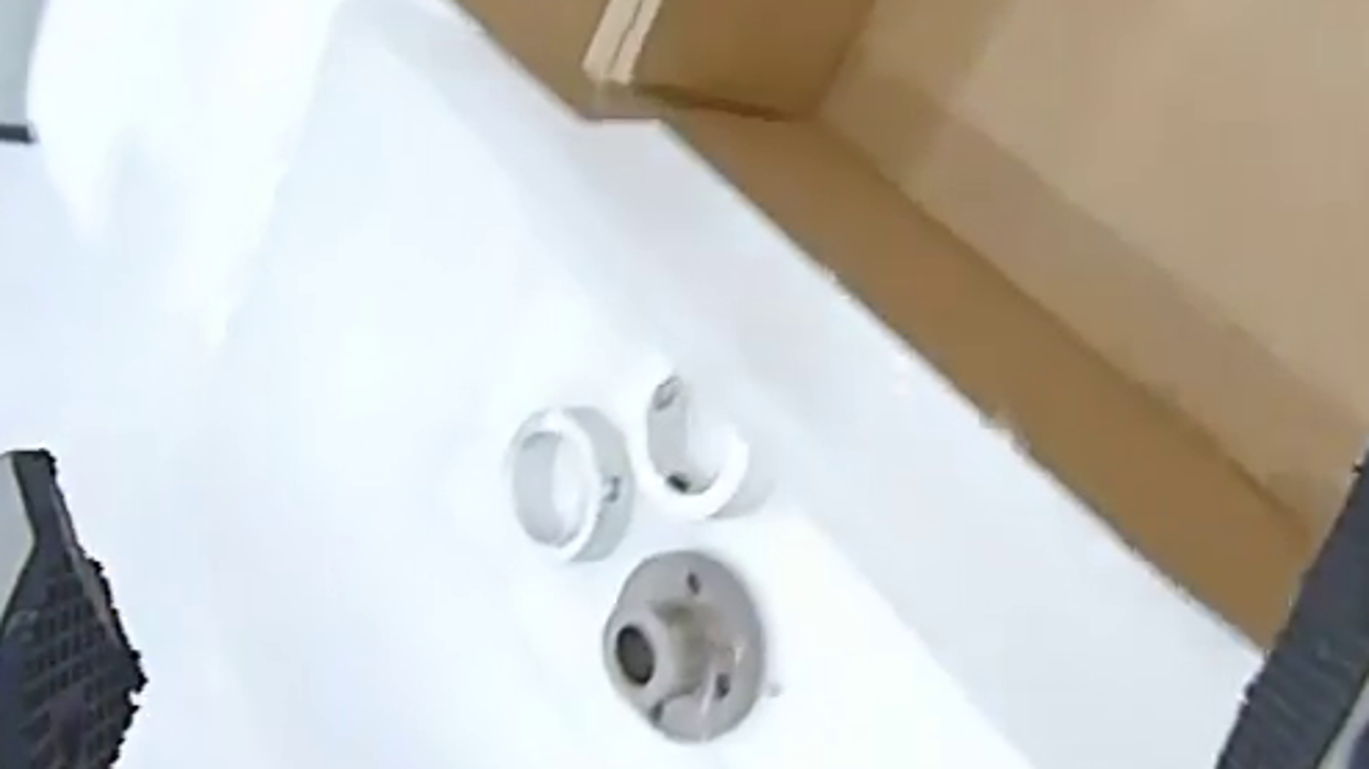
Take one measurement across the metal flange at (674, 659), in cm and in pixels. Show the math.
Actual size ≈ 4.6 cm
Endpoints: (631, 702), (747, 587)
Apparent size = √((747 − 631)² + (702 − 587)²) = 163 px
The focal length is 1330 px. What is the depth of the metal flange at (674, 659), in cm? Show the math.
Distance = focal length × actual size ÷ apparent size = 1330 × 4.6 ÷ 163 = 37.5 cm
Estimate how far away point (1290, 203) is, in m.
0.271
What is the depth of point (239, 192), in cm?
61.0
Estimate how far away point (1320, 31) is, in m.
0.266
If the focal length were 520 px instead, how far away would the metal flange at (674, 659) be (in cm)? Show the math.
Distance = focal length × actual size ÷ apparent size = 520 × 4.6 ÷ 163 = 14.7 cm
